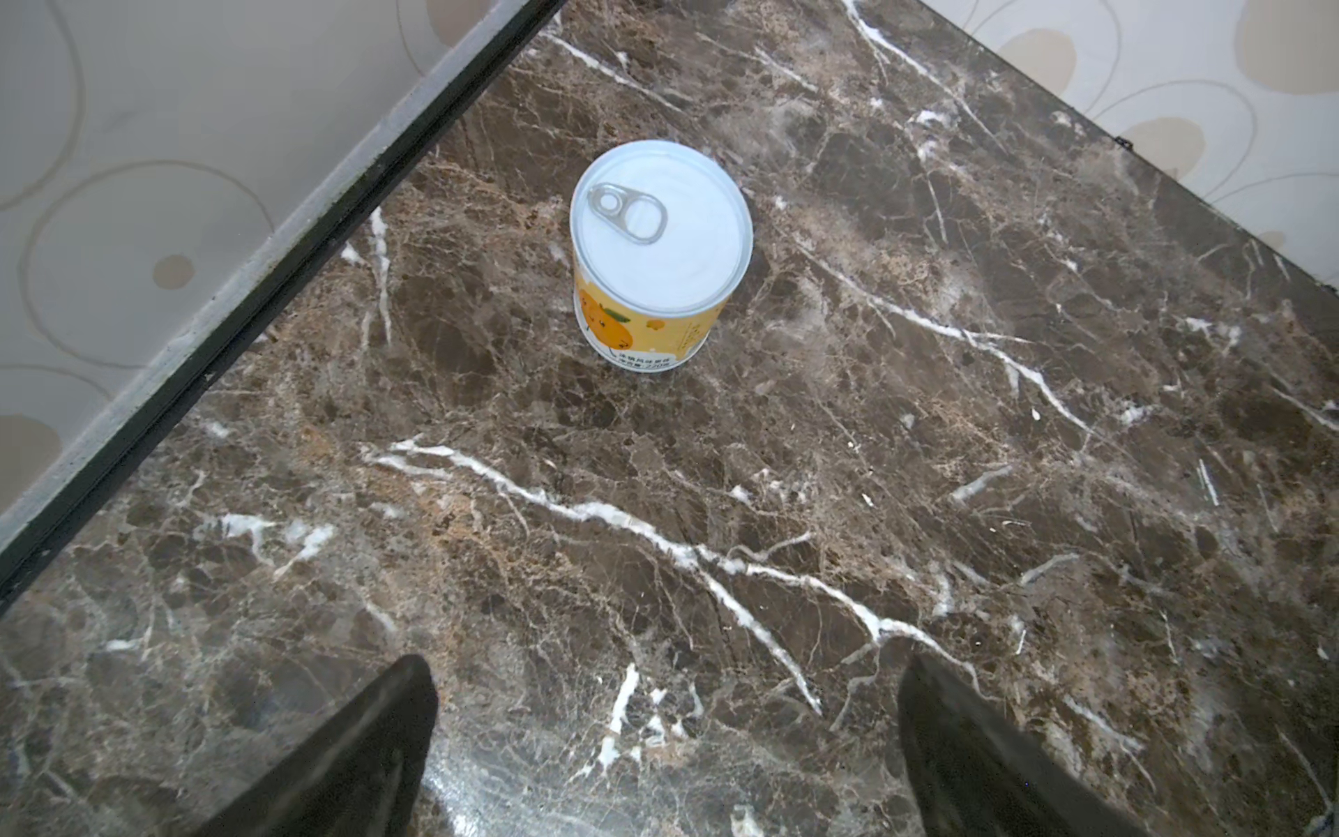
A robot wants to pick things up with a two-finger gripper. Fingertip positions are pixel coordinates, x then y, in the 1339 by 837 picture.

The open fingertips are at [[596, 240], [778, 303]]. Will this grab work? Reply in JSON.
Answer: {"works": false, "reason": "finger_hits_object"}

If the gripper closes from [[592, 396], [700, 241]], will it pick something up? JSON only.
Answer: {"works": false, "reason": "finger_hits_object"}

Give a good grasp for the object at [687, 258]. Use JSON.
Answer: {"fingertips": [[558, 239], [744, 295]]}

